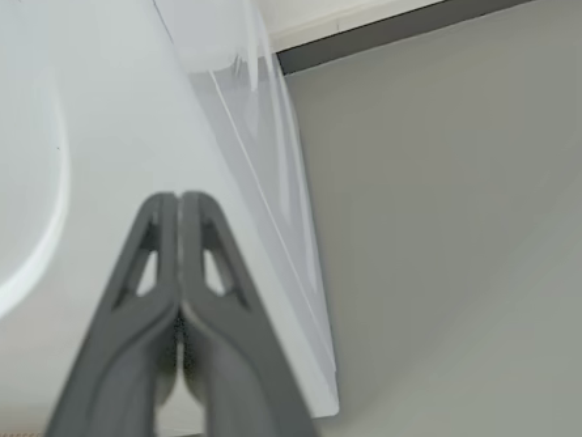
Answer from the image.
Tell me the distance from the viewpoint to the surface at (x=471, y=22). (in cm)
96.6 centimeters.
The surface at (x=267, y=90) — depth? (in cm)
67.6 centimeters.
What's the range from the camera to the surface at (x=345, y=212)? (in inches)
31.0 inches.
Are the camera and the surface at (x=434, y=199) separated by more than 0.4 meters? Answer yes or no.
Yes.
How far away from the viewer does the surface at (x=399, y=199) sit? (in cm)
77.9 centimeters.
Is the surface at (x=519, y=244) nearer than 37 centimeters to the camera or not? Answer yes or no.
No.
